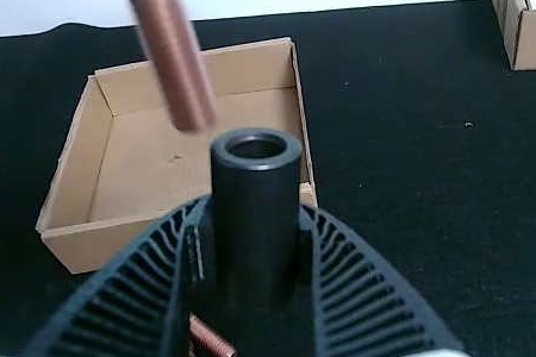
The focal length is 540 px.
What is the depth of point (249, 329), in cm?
28.4
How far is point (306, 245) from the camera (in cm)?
12.0
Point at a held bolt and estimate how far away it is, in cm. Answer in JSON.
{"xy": [163, 23], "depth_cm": 9.2}
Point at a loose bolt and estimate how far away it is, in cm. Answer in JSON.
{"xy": [213, 339], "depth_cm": 27.7}
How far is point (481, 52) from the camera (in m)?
0.416
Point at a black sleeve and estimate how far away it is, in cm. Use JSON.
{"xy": [255, 183], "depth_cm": 10.9}
